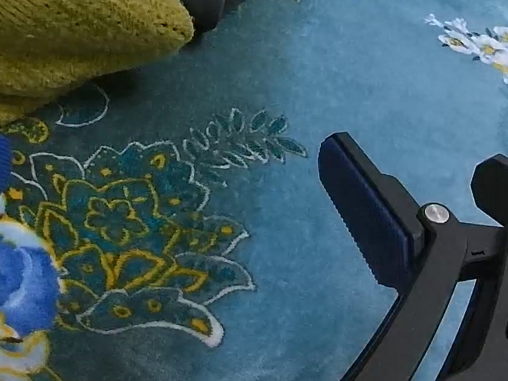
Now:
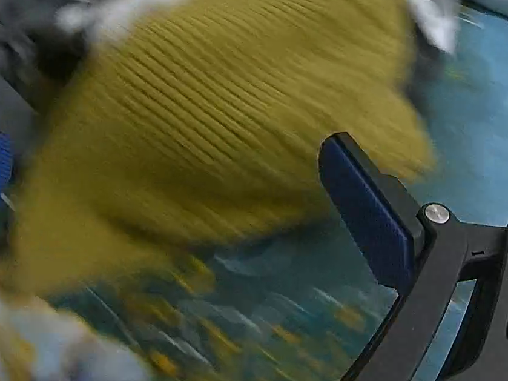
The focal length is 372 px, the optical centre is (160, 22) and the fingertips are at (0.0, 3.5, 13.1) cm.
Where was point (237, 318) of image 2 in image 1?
[65, 158]
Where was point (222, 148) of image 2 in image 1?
[23, 14]
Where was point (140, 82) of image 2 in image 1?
out of view
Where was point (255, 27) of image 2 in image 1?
out of view
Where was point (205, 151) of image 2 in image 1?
[12, 16]
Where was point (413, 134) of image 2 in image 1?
[171, 5]
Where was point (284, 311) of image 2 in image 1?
[101, 152]
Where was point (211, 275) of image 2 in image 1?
[46, 128]
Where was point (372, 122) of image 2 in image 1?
out of view
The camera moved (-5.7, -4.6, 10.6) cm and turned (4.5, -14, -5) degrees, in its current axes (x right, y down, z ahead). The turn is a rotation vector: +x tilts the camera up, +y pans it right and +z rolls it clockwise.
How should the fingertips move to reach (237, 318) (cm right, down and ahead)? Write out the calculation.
Match in image 1: (65, 158)
Lens distortion: too large to triangulate
Depth ≈ 15.8 cm
Right of the camera ≈ 4.4 cm
Down from the camera ≈ 16.8 cm
Offset = (right, down, depth) − fingertips = (4.4, 16.8, 15.8) − (0.0, 3.5, 13.1) = (4.4, 13.3, 2.7) cm
If I closed now, would that point be between the fingertips? no
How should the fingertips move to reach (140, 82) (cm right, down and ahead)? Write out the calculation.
Match in image 1: out of view, so can't triangulate
Depth ≈ 14.2 cm
Right of the camera = (x − centre x) × depth ÷ focal length = (140 − 160) × 14.2 ÷ 372 = -0.8 cm
Down from the camera = (y − centre y) × depth ÷ focal length = (82 − 22) × 14.2 ÷ 372 = 2.3 cm
Offset = (right, down, depth) − fingertips = (-0.8, 2.3, 14.2) − (0.0, 3.5, 13.1) = (-0.8, -1.2, 1.1) cm
If I closed now, would that point be between the fingertips? maybe
